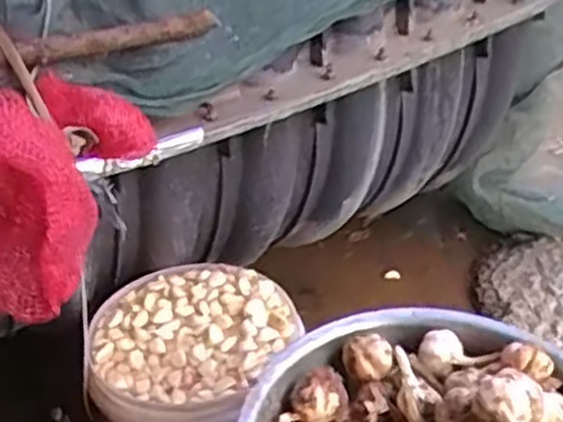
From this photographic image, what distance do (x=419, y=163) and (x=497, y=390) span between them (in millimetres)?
620

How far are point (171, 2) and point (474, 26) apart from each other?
1.422ft

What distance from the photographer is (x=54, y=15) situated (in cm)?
74.6

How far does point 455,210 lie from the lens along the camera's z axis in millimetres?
1521

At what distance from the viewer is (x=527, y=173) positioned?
5.275 ft

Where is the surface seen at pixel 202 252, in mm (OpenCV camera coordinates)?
(-106, 56, 1051)

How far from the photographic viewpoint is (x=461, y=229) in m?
1.504

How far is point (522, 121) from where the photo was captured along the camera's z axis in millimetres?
1397

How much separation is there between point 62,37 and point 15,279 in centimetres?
23.9

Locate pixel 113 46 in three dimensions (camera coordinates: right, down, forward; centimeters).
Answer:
(-16.8, -16.4, 76.8)

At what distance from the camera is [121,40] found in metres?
0.770

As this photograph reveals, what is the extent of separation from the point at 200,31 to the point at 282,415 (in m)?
0.400

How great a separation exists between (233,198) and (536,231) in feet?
2.174

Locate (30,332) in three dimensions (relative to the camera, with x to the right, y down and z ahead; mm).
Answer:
(-384, 186, 1166)

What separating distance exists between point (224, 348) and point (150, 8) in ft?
1.275

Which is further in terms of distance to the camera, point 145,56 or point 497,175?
point 497,175

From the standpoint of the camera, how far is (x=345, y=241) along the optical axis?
4.923 feet

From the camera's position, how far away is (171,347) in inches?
35.99

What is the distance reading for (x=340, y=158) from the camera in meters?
1.090

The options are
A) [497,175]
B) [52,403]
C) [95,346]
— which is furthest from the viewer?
[497,175]

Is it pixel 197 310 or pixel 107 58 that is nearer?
pixel 107 58

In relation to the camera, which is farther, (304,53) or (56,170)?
(304,53)

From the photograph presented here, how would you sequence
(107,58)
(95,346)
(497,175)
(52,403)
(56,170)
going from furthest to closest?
(497,175) > (52,403) > (95,346) > (107,58) > (56,170)
